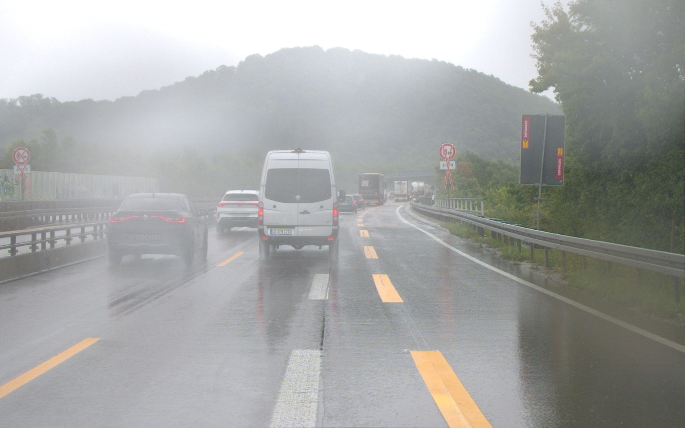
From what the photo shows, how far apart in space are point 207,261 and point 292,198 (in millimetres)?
4605

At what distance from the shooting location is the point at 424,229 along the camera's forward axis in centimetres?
5433

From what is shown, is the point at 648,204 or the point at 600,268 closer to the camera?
the point at 600,268

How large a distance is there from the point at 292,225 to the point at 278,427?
20.5 m

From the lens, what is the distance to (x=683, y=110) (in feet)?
98.3

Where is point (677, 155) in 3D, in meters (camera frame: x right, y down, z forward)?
(8.67, -1.38, 31.41)

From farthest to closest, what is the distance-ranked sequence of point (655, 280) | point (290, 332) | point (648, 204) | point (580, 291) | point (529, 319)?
point (529, 319), point (648, 204), point (290, 332), point (580, 291), point (655, 280)

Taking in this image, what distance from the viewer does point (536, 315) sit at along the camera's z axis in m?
53.4

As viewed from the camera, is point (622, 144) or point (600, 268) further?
point (622, 144)

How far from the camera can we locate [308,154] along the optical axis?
28948mm

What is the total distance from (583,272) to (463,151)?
101ft

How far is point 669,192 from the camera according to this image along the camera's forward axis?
30.9 meters

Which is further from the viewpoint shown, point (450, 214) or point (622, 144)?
point (450, 214)

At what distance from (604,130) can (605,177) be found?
91.2 inches

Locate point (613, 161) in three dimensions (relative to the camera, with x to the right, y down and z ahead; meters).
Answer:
(8.73, -1.53, 39.08)

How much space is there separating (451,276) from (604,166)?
1497 centimetres

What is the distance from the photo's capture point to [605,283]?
64.4 feet

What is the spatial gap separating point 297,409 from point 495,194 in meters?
45.4

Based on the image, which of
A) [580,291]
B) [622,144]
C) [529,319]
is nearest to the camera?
[580,291]

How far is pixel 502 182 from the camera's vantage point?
2116 inches

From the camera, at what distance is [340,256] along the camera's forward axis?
28.8 m

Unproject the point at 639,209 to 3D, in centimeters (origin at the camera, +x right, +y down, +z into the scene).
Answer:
(861, -1, 3522)

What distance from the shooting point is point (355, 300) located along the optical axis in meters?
28.6
